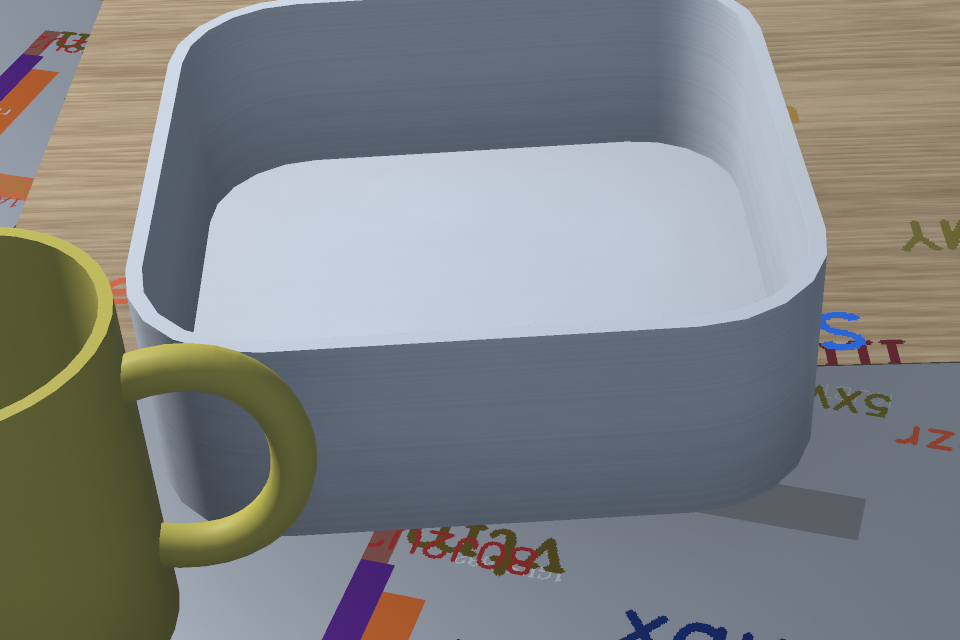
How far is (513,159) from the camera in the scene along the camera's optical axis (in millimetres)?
541

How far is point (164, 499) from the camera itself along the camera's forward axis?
43.5 cm

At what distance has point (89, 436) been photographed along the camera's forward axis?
13.69 inches

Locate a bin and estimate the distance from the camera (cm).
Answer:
(480,226), 51.4 cm

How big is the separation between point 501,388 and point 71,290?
0.317 ft

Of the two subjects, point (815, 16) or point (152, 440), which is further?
point (815, 16)

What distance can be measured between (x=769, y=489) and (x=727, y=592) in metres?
0.035

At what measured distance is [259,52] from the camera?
519 millimetres

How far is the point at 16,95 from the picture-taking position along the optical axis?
0.593 m

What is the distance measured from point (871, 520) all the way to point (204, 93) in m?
0.225

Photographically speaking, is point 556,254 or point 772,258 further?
point 556,254

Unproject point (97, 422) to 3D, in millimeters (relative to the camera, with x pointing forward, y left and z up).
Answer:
(349, 76, -20)

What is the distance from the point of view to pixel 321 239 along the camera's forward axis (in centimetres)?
51.3

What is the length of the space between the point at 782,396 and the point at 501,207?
138 millimetres

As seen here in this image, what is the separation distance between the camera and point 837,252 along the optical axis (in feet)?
1.642

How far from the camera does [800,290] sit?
395 mm

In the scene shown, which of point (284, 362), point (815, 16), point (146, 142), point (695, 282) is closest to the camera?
point (284, 362)

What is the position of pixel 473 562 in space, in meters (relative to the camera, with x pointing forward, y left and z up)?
(0.413, 0.002, -0.057)
